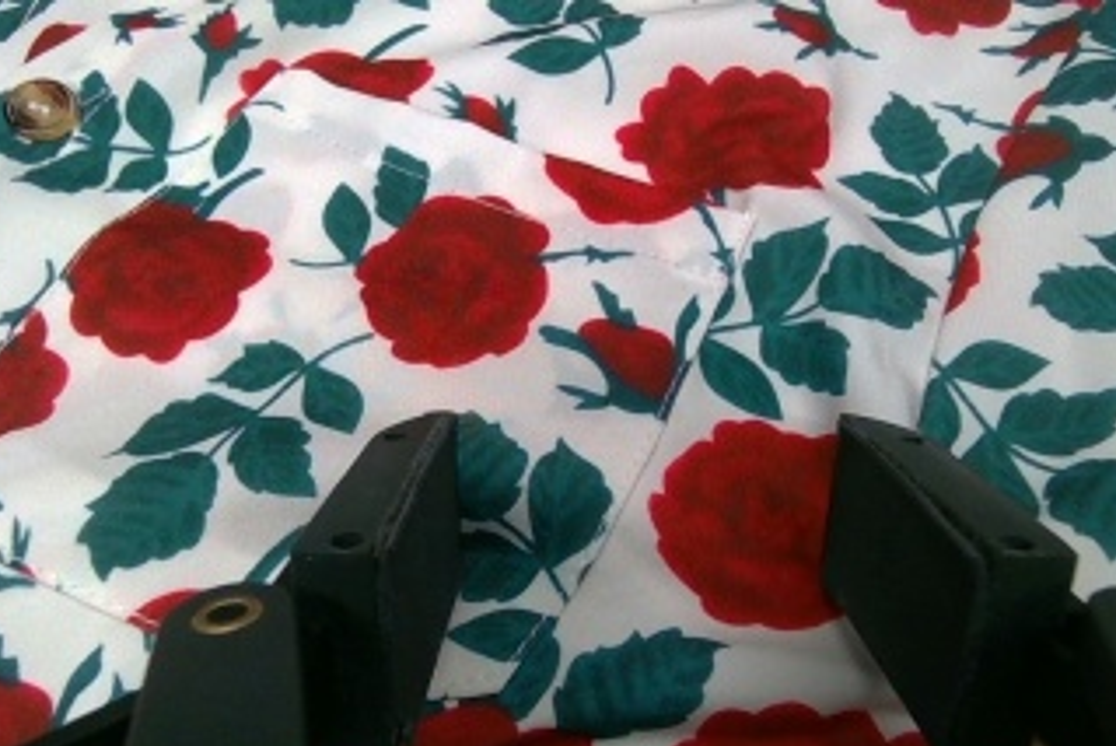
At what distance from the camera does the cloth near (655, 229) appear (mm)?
It's 131 mm away.
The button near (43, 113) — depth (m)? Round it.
Roughly 0.14 m.
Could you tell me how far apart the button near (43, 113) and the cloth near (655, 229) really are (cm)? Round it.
I get 12 cm.
